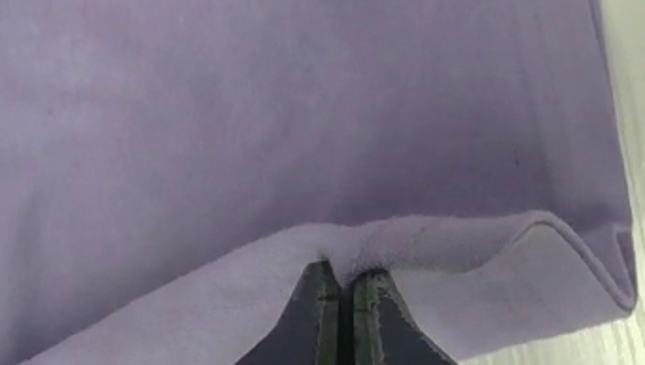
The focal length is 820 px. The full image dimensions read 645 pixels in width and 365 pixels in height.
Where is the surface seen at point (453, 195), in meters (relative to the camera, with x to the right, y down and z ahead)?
(0.036, 0.004, 0.222)

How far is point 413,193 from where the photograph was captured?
8.83 inches

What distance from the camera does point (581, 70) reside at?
0.693ft

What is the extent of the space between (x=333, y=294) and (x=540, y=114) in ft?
0.37

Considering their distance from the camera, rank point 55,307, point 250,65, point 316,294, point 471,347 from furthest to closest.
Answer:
1. point 55,307
2. point 250,65
3. point 471,347
4. point 316,294

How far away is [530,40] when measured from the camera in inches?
8.42

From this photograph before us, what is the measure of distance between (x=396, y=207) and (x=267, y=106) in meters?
0.05

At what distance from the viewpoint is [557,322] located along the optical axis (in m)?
0.21

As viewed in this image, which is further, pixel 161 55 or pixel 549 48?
pixel 161 55

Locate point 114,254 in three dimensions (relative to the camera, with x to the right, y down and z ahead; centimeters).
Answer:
(-6.2, 2.2, 24.7)

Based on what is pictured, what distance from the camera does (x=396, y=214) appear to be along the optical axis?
226 millimetres

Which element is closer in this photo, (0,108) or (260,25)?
(260,25)

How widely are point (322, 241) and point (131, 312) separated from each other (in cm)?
6.3

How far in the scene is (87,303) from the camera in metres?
0.25

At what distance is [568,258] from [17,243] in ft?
0.54

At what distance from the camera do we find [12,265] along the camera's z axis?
0.26 m

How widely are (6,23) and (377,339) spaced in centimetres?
19.0

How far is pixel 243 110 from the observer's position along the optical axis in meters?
0.23

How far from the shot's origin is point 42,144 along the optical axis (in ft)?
0.82

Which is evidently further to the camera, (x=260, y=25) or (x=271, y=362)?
(x=260, y=25)

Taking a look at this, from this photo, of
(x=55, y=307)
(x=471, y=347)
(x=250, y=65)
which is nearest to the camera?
(x=471, y=347)

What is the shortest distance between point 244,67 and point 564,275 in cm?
10.4

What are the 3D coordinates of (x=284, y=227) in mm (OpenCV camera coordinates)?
(-10, 13, 233)
